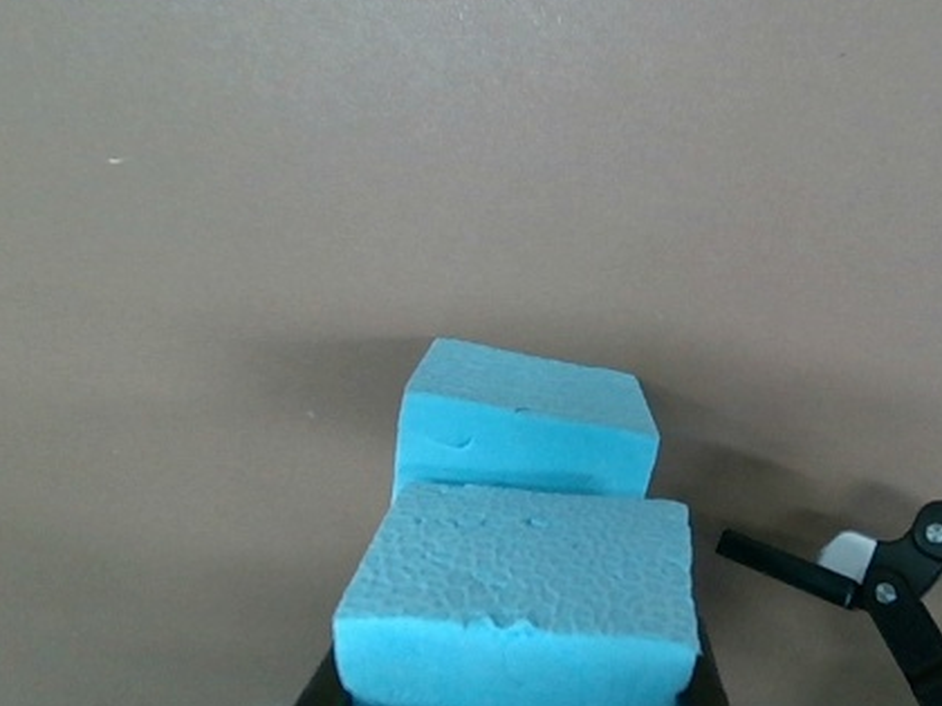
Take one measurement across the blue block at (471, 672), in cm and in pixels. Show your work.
Actual span ≈ 5.2 cm
Edges: (339, 671), (689, 675)
Apparent span = sqrt((689 - 339)^2 + (675 - 671)^2) = 350 px
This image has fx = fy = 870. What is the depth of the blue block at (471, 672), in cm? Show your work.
Distance = focal length * actual span / apparent span = 870 * 5.2 / 350 = 12.9 cm
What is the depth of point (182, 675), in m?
0.27
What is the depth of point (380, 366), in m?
0.25
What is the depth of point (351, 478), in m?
0.26
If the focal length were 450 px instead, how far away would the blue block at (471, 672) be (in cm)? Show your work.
Distance = focal length * actual span / apparent span = 450 * 5.2 / 350 = 6.7 cm
